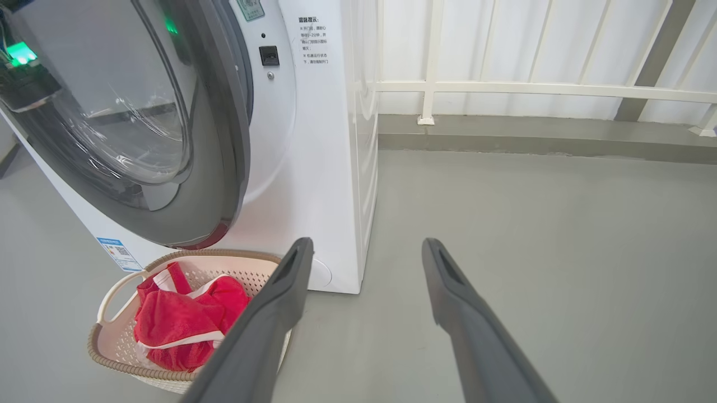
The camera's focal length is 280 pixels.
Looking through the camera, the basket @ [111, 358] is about 42 cm away.
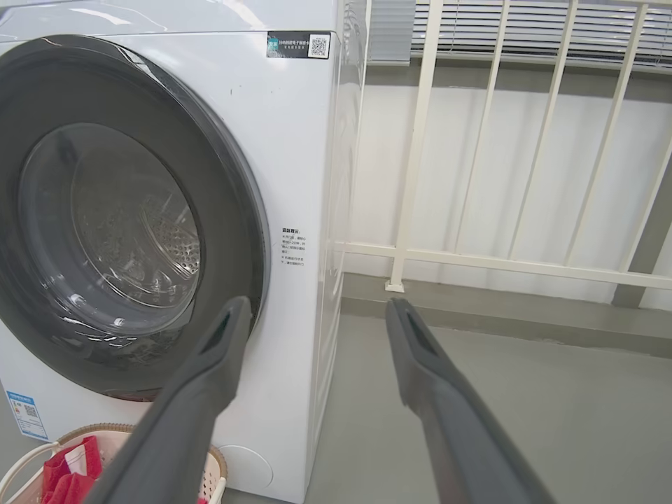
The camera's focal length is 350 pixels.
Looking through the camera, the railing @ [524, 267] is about 132 cm away.
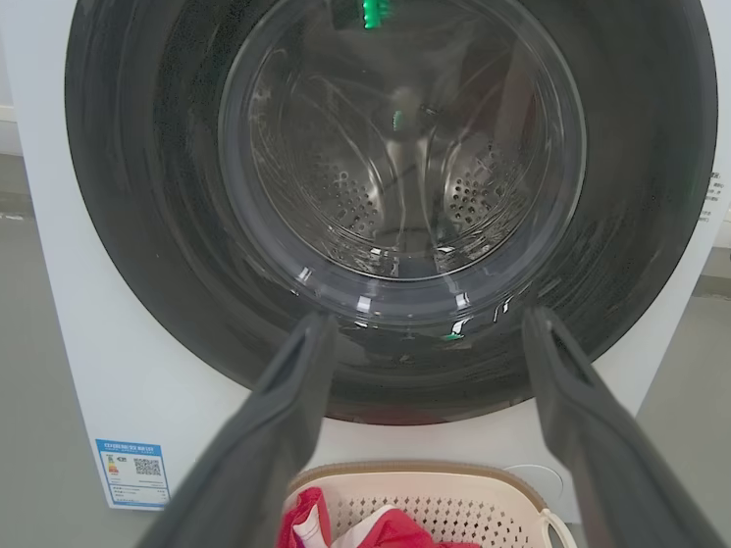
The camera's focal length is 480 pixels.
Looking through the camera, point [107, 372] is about 52 cm away.
